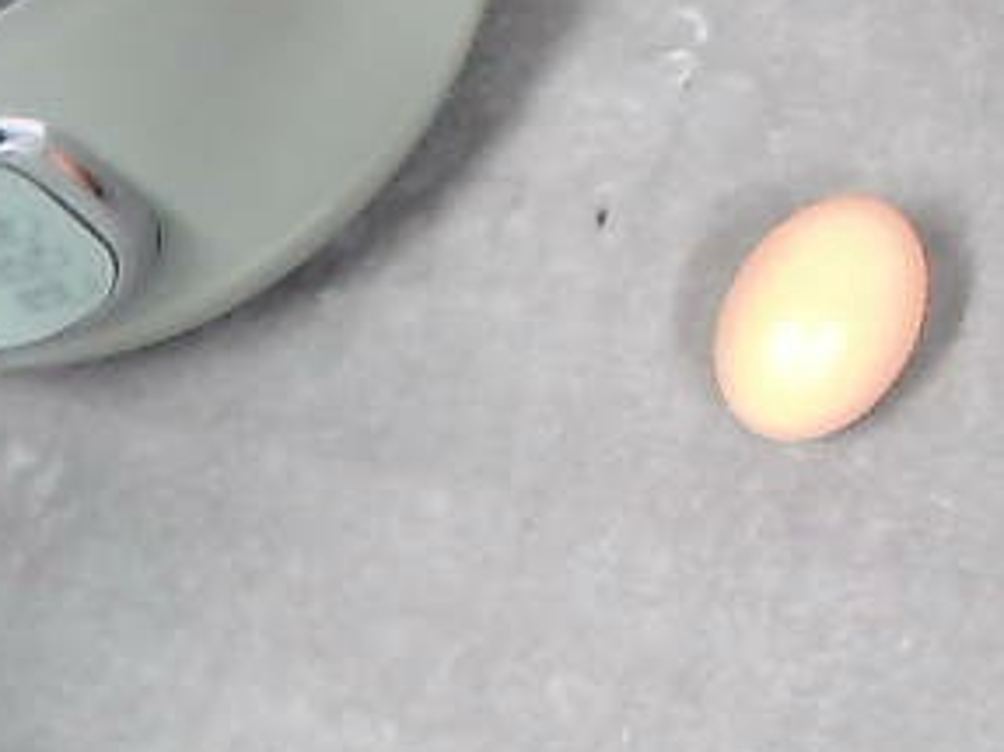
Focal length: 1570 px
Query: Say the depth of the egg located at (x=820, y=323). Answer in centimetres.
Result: 35.1 cm
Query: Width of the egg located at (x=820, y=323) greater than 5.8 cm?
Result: No
